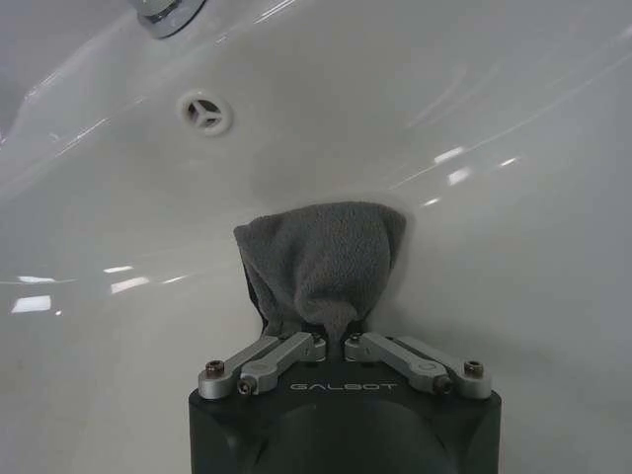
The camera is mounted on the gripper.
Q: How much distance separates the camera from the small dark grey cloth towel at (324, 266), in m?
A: 0.180 m
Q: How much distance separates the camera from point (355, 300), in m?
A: 0.181 m
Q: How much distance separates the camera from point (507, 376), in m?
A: 0.171 m
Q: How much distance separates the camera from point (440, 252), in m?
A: 0.198 m
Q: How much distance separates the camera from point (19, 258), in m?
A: 0.290 m
